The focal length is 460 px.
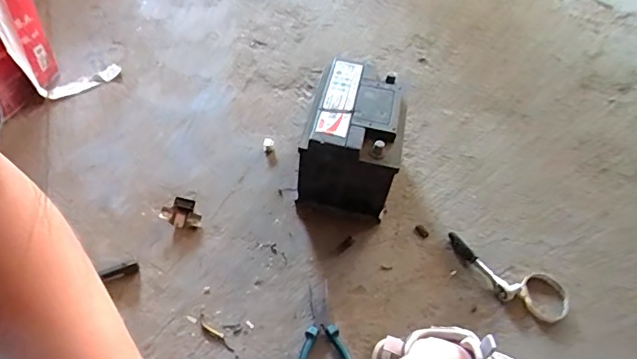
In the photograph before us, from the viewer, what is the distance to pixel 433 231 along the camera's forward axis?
2.784 ft

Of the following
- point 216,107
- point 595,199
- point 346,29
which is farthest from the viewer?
point 346,29

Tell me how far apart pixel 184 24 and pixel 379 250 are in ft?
2.711

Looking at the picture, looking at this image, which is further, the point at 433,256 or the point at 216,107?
the point at 216,107

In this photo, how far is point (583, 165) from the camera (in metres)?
0.989

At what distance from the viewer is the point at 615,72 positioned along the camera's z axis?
3.764 feet

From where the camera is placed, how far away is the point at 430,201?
90.5 centimetres

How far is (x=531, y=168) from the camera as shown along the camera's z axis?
0.964 meters

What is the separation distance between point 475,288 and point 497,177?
0.270m

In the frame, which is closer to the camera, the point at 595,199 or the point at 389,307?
the point at 389,307

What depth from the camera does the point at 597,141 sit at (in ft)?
3.359

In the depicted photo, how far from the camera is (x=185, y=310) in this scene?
73.0cm

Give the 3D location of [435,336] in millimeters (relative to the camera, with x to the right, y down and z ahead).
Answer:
(166, 222, 647)

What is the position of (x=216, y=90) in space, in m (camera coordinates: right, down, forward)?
(-0.242, -0.212, 1.078)

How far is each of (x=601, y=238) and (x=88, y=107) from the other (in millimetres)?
1076

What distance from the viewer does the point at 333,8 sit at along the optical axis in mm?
1332

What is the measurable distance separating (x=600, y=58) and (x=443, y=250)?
74.5 centimetres

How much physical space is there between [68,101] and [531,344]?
1017 mm

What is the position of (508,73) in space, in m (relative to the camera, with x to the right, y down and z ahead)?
(0.488, -0.272, 1.177)

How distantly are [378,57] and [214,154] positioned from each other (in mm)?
496

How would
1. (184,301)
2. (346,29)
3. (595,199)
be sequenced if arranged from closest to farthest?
(184,301), (595,199), (346,29)

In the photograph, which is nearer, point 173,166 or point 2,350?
point 2,350

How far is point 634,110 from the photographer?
1.068m
